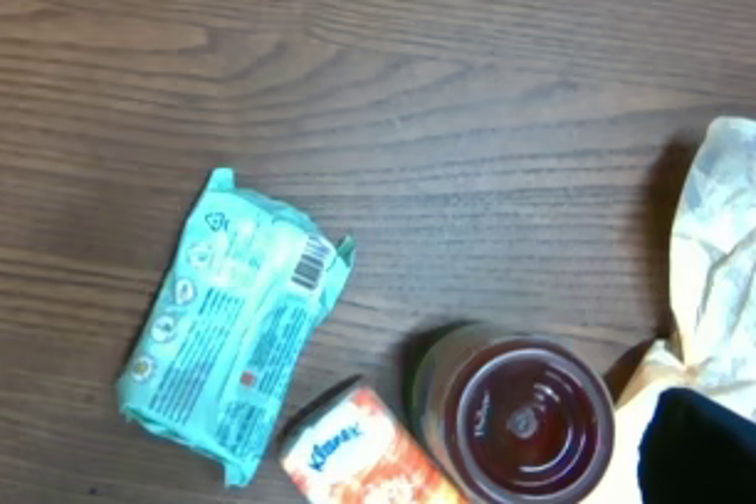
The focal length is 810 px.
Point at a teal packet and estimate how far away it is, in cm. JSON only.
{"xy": [253, 282], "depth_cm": 36.5}
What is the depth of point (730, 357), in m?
0.356
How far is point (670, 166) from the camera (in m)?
0.394
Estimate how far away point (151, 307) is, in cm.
38.5
